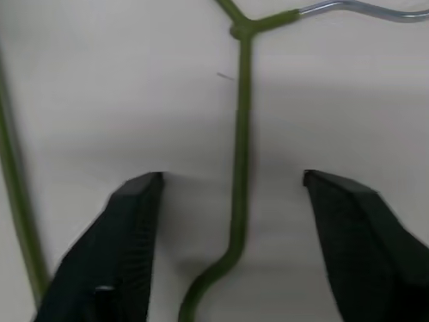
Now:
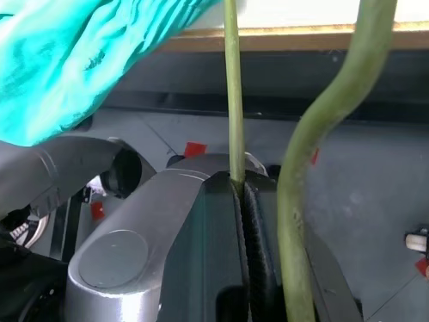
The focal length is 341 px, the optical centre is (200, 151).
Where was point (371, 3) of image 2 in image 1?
moved
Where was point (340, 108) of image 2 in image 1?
moved
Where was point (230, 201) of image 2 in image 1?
on the gripper
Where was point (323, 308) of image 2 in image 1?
on the gripper
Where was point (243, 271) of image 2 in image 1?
on the gripper
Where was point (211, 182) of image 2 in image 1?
on the gripper
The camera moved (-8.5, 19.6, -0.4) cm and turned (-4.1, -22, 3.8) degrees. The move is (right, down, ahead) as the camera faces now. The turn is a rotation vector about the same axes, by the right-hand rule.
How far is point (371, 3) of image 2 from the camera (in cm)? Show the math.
Match in image 1: it moved, so can't triangulate
Depth ≈ 4.9 cm
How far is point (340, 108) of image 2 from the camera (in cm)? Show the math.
Match in image 1: it moved, so can't triangulate
Depth ≈ 5.4 cm
